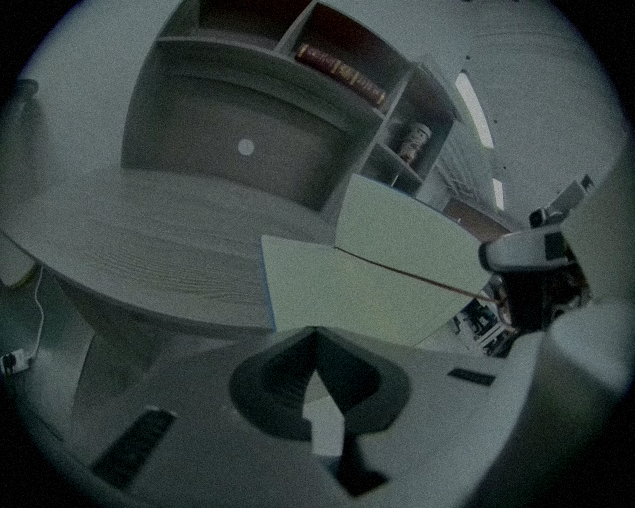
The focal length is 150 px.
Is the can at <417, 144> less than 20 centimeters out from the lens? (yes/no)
no

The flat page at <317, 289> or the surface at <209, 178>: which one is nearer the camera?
It's the flat page at <317, 289>.

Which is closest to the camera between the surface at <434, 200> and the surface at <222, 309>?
The surface at <222, 309>, it seems.

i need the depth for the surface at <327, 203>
The surface at <327, 203> sits about 47.1 centimeters away.

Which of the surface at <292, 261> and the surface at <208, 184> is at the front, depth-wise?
Should be the surface at <292, 261>.

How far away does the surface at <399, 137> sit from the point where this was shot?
About 43.6 centimeters from the camera.

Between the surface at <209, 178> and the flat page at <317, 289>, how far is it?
I'd say 42.7 centimeters.

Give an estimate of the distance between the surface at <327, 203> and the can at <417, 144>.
approx 38.6 centimeters

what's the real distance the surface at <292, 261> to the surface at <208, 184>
Approximately 31.3 centimeters.

